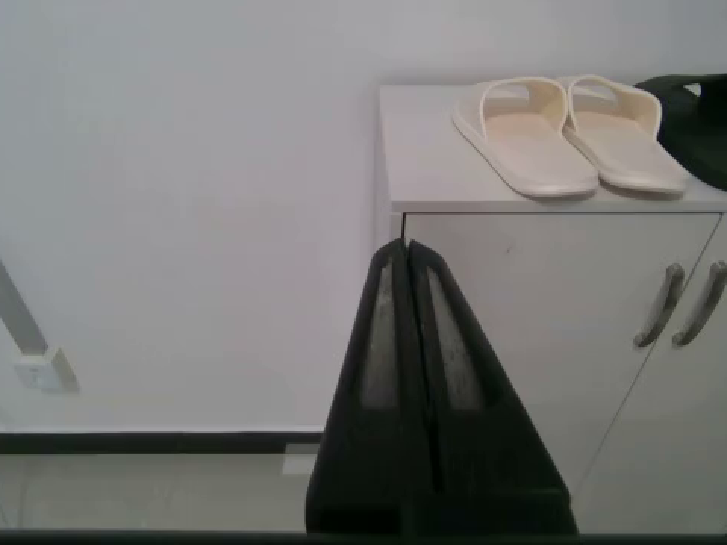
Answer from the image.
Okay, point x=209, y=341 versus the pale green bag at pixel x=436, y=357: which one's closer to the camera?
I can't find the pale green bag in this picture.
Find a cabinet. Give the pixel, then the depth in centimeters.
x=549, y=364, 39.6 cm
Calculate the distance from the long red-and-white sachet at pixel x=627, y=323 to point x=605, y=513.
I can't spot any long red-and-white sachet.
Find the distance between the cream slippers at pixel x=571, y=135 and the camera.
It's 35.5 cm away.
